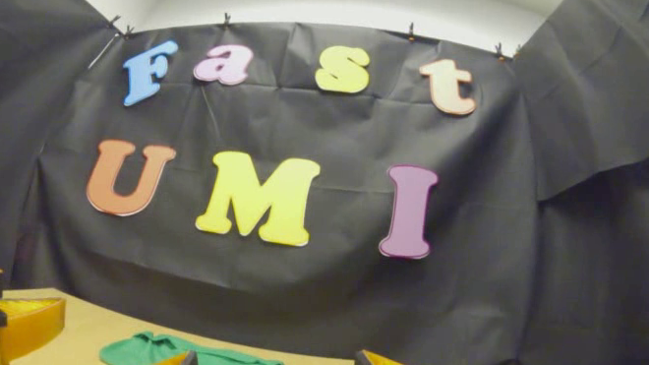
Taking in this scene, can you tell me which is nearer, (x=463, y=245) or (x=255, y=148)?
(x=463, y=245)

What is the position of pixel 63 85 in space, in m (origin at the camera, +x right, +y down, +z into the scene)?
(-1.104, -0.544, 0.950)

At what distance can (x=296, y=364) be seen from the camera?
0.698 m

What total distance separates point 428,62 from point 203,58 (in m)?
0.925

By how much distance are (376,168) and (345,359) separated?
0.675 meters

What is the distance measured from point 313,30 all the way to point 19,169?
1.383 m

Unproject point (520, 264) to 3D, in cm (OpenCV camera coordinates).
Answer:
(62.0, 25.7, 80.1)

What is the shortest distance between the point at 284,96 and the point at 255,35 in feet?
1.351

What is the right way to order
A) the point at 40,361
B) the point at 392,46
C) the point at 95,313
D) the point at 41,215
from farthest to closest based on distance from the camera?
the point at 392,46
the point at 41,215
the point at 95,313
the point at 40,361

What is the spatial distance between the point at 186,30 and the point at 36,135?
85.9cm

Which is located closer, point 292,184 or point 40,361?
point 40,361

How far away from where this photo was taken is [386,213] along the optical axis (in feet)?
3.022

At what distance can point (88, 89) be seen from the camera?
1.033 meters

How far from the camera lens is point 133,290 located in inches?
32.04

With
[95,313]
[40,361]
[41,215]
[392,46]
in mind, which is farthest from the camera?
[392,46]

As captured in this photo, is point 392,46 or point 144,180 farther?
point 392,46

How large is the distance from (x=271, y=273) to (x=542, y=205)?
91.2 centimetres

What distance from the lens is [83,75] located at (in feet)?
3.425

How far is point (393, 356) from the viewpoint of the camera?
0.811 m

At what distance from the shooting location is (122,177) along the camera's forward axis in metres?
0.940

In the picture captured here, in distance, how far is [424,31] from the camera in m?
1.258

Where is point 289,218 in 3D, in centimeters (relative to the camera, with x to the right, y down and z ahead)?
(-10.5, 12.4, 93.7)

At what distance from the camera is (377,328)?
851 mm
